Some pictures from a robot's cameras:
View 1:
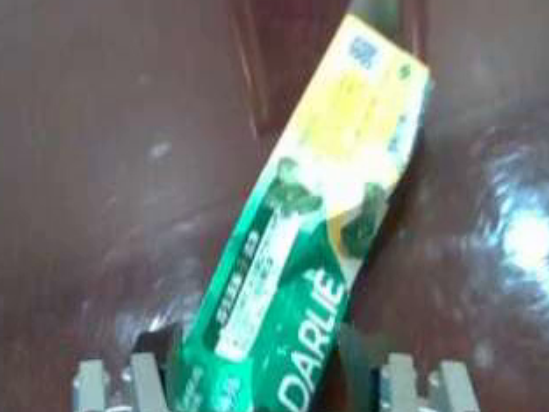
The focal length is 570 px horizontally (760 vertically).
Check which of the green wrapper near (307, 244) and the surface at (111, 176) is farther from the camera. The surface at (111, 176).
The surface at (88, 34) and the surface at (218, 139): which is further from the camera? The surface at (88, 34).
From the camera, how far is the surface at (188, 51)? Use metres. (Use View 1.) 0.416 meters.
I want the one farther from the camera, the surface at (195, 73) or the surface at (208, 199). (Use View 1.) The surface at (195, 73).
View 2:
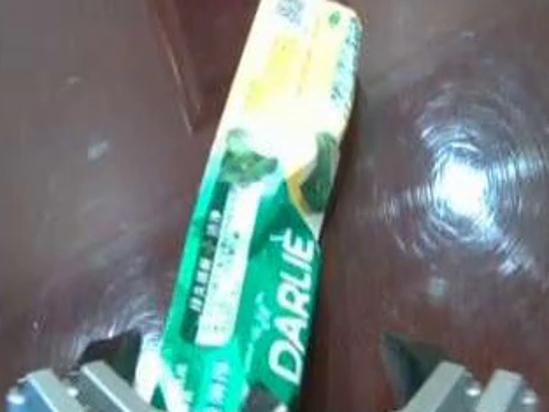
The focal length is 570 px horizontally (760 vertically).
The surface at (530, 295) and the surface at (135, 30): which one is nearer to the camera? The surface at (530, 295).
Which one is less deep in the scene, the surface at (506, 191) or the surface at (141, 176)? The surface at (506, 191).
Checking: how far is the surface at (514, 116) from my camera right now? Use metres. 0.300 meters.
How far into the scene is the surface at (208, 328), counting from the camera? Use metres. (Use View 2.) 0.250 meters.
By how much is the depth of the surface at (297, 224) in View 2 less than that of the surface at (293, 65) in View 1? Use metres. 0.116 meters.
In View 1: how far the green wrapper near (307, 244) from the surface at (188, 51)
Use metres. 0.191 meters.
